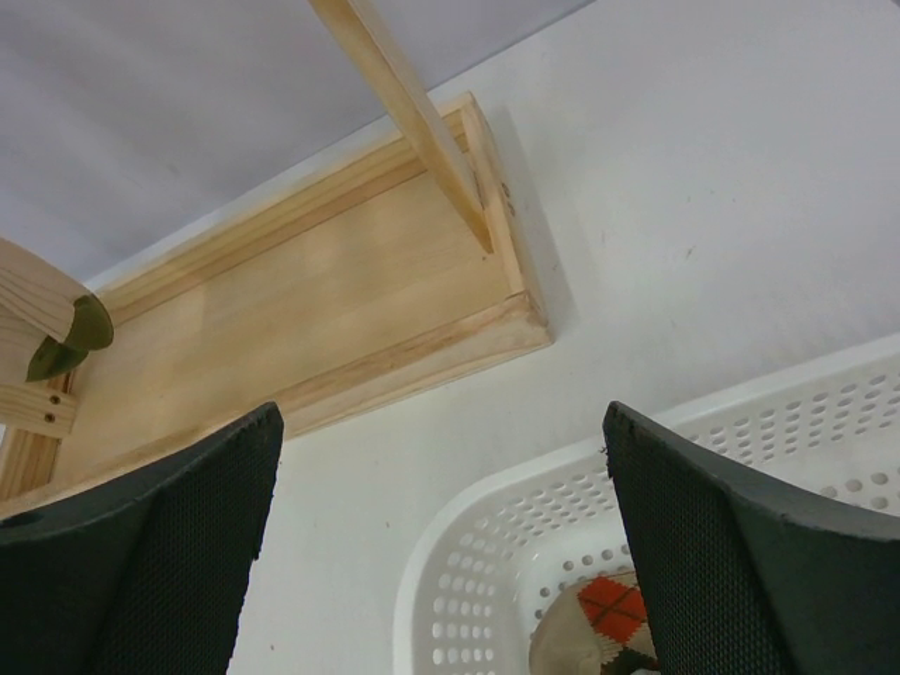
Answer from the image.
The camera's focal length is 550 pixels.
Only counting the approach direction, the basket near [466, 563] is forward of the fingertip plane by two centimetres.
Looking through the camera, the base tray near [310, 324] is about fifty centimetres away.
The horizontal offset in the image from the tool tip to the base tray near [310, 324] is twelve centimetres to the left.
